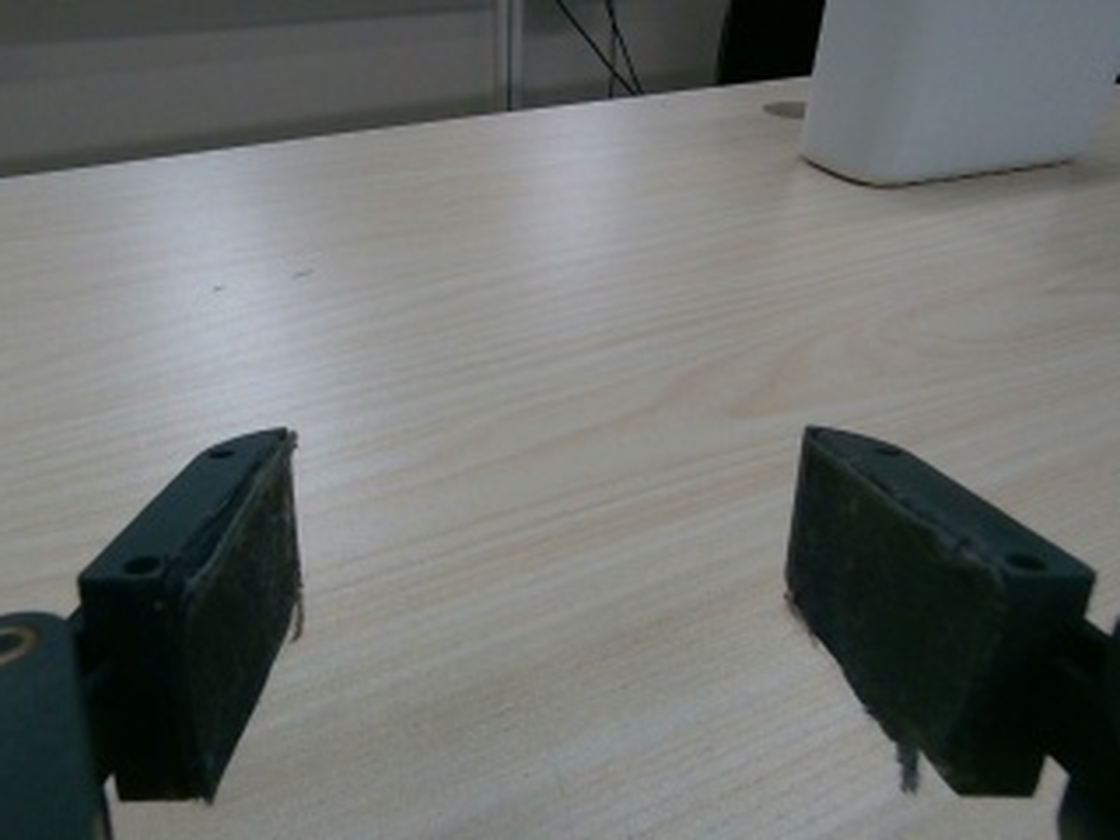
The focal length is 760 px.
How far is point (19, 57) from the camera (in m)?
1.263
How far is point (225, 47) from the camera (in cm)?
138.1
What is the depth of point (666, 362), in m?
0.256
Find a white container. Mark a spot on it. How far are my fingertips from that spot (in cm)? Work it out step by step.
Where the fingertips would meet: pixel (551, 470), depth ≈ 11.4 cm
White container: pixel (964, 85), depth ≈ 35.1 cm
Ahead = object depth - fingertip depth = 35.1 - 11.4 = 23.7 cm
Right of the fingertips ≈ 21.3 cm
Down from the fingertips ≈ -16.4 cm
Total distance = √(ahead² + right² + down²) = √(23.7² + 21.3² + (-16.4)²) = 35.8 cm
